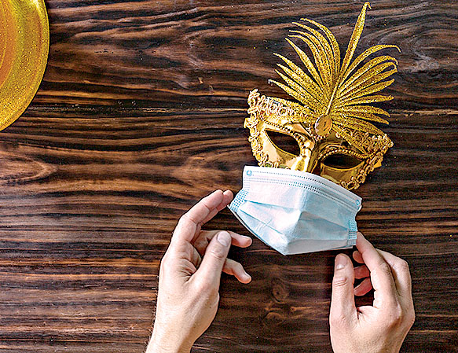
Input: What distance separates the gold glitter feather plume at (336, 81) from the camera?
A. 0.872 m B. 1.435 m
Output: A
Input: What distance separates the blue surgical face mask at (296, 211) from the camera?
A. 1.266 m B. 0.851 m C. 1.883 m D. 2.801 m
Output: B
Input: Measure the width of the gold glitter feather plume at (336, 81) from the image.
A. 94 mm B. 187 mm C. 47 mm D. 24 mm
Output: B
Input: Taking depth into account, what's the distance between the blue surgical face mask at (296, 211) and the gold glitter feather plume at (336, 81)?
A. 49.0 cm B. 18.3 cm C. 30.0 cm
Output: B
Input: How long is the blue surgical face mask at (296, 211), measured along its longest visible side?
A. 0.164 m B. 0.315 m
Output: A
